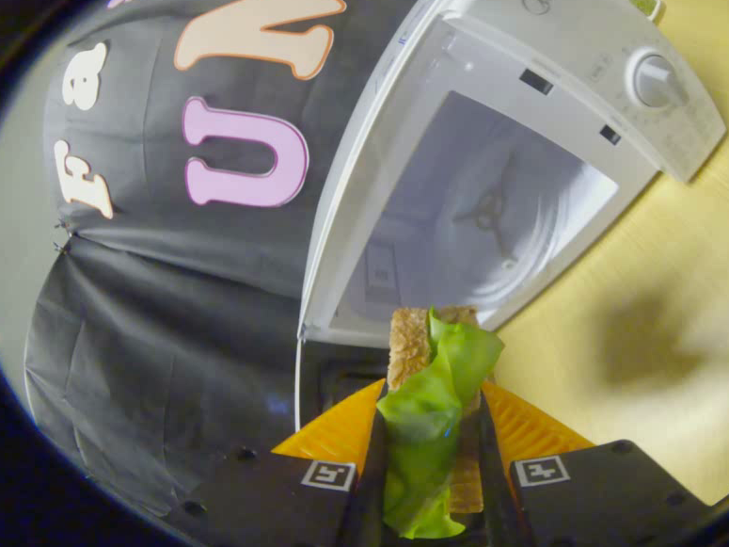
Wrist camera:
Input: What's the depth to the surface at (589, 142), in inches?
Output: 5.8 inches
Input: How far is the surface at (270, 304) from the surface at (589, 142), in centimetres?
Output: 87.6 centimetres
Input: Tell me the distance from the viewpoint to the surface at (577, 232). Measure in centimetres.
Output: 23.8 centimetres
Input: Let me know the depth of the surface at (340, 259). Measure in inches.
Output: 9.3 inches
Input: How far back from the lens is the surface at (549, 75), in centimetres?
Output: 10.5 centimetres
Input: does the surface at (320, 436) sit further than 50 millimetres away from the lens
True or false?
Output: true
